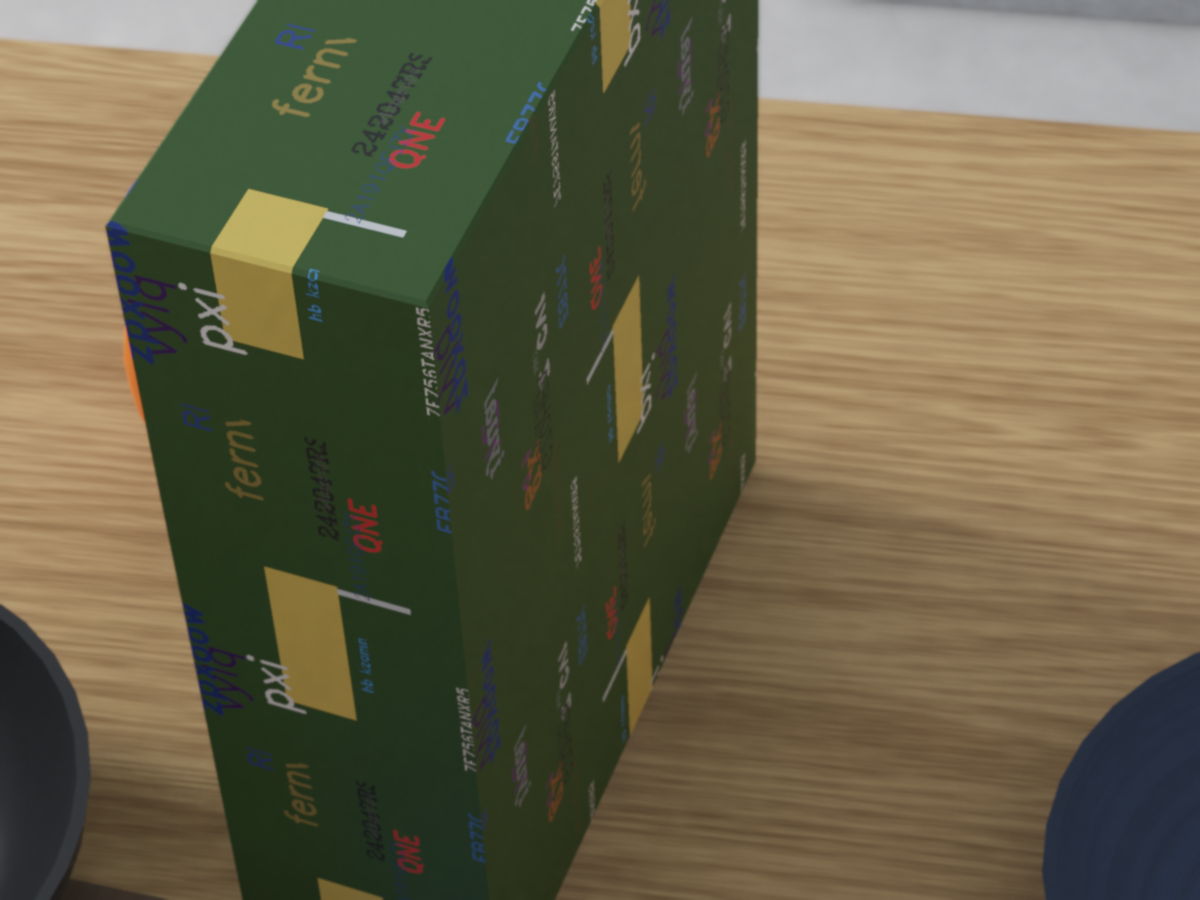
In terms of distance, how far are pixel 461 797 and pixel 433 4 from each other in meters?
0.159

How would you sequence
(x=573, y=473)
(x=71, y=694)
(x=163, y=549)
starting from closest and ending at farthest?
1. (x=573, y=473)
2. (x=71, y=694)
3. (x=163, y=549)

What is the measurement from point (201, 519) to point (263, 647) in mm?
36

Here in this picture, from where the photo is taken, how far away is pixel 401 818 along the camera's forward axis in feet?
2.144

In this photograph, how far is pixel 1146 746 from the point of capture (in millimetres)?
716

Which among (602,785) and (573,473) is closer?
(573,473)

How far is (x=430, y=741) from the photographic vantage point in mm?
629

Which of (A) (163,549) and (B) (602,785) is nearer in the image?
(B) (602,785)

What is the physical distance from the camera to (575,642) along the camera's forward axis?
67.8 cm

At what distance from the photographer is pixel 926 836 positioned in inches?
28.63

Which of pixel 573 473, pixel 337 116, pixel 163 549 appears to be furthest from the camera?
pixel 163 549

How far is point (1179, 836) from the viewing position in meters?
0.715

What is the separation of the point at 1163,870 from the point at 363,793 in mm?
182

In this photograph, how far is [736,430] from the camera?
77.2 centimetres

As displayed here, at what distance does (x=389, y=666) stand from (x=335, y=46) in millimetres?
119

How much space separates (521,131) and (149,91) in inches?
14.18

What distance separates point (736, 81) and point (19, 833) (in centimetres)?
22.9

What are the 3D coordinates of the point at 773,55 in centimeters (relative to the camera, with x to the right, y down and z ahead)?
(11.5, -26.0, 214.5)

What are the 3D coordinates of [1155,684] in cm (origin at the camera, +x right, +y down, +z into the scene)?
(12.2, 5.2, 71.6)

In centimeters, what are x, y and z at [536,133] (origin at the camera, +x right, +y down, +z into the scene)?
(-1.1, -5.5, 56.6)

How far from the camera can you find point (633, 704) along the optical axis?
29.20 inches

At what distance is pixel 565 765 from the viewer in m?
0.696

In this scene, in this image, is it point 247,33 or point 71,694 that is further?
point 71,694
